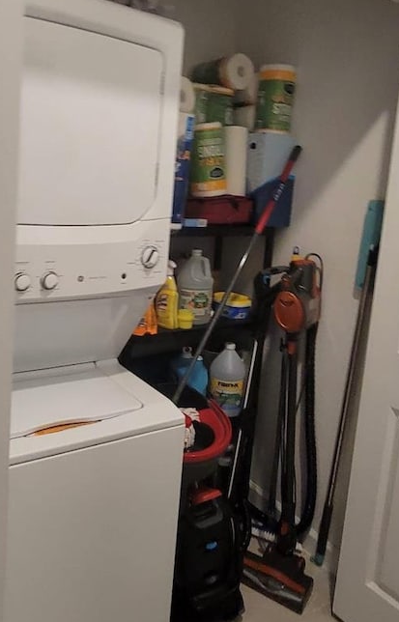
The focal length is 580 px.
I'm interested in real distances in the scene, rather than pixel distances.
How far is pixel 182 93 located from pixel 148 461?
109cm

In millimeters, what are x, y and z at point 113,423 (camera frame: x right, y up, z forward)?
(-211, -272, 1428)

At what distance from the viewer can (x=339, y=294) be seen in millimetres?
2118

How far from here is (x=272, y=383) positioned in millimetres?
2417

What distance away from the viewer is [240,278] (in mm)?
2458

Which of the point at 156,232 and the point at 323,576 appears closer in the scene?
the point at 156,232

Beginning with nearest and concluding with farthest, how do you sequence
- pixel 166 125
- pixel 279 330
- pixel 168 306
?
pixel 166 125 → pixel 168 306 → pixel 279 330

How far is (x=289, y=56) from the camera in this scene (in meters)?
2.13

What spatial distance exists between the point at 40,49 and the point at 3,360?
2.73 feet

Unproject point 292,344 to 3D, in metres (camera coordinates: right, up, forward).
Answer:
(0.33, -0.12, 2.13)

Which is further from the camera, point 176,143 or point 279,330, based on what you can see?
point 279,330

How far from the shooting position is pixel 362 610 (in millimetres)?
1971

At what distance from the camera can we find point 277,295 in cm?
205

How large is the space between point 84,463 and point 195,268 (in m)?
0.87

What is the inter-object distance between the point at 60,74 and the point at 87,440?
0.85 metres

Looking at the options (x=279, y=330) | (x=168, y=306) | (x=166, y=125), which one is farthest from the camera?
(x=279, y=330)

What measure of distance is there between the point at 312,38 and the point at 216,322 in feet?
3.58

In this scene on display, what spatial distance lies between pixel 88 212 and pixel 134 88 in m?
0.33

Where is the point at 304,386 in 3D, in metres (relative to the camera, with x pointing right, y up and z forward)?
(0.39, -0.28, 2.25)

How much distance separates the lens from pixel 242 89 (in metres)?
2.03

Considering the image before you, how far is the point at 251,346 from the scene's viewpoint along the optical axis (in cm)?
221

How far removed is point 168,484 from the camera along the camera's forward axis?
5.06 ft

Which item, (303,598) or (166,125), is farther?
(303,598)
